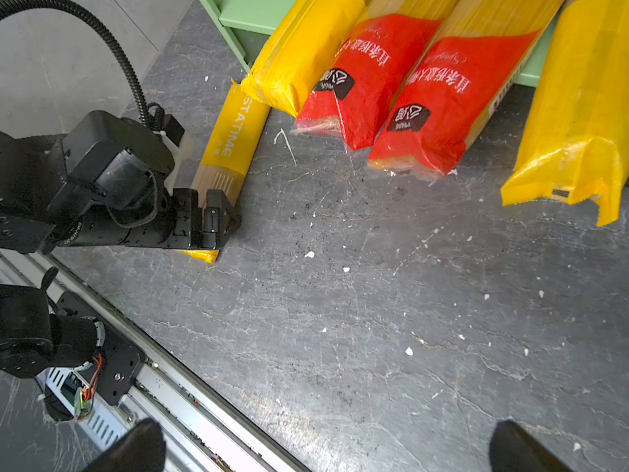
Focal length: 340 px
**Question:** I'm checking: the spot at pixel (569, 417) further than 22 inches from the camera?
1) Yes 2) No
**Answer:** 2) No

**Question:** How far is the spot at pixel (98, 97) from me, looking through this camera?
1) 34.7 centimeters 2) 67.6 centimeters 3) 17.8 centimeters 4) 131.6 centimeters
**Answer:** 2) 67.6 centimeters

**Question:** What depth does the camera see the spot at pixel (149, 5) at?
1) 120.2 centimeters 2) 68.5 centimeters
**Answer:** 2) 68.5 centimeters

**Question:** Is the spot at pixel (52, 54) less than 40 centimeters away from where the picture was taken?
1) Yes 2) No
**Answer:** 2) No

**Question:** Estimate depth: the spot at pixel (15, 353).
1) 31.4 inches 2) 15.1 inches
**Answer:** 2) 15.1 inches

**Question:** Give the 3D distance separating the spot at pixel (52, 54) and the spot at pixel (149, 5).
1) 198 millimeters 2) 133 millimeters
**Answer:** 1) 198 millimeters

